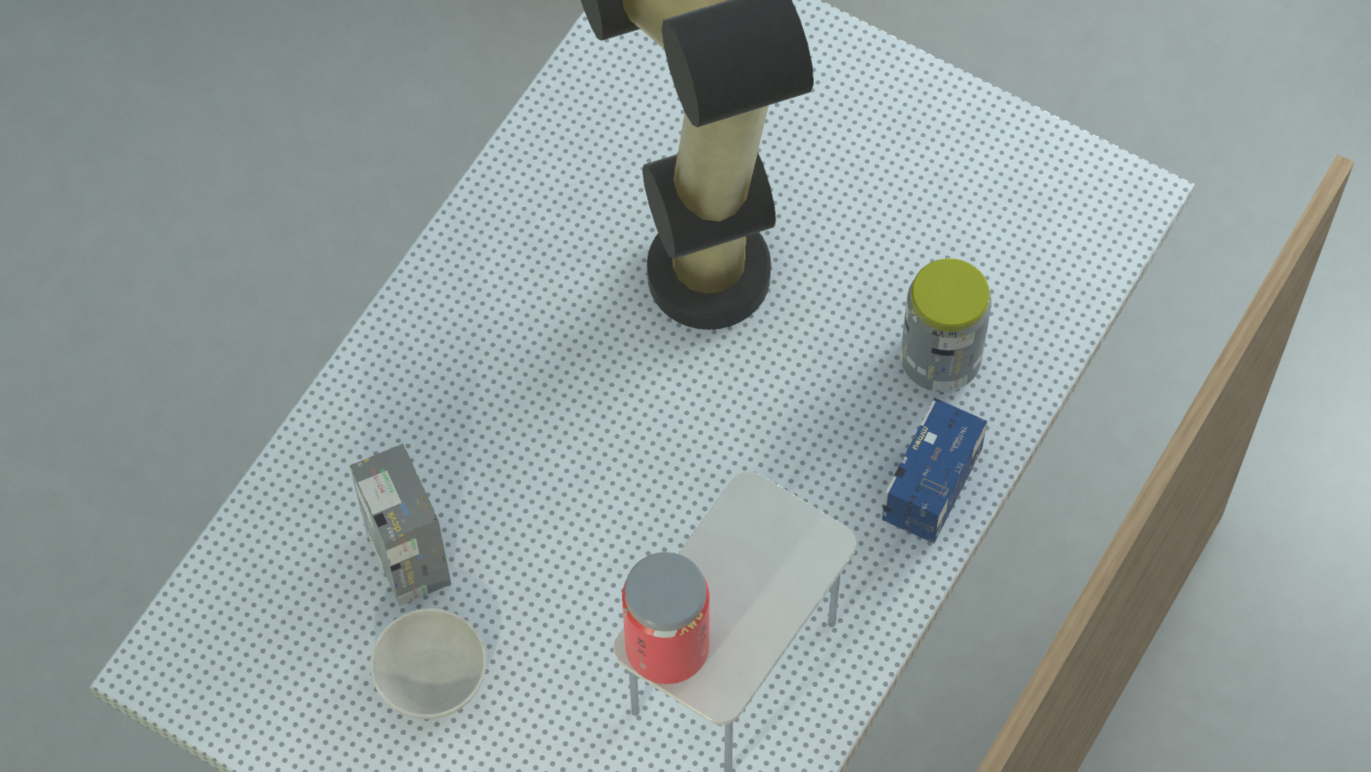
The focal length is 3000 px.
Is distance camera to the box seen at (933,470) smaller than 17 feet?
Yes
is the jar seen at (666,617) further away than 5 feet from cam
Yes
how far apart the jar seen at (666,617) and point (911,299)
Roughly is fine.
2 feet
So how far away from us is point (759,32) in this picture? Roughly is fine.
9 feet
Can you estimate how far the box seen at (933,470) is from point (1084,668)? Roughly is fine.
1 foot
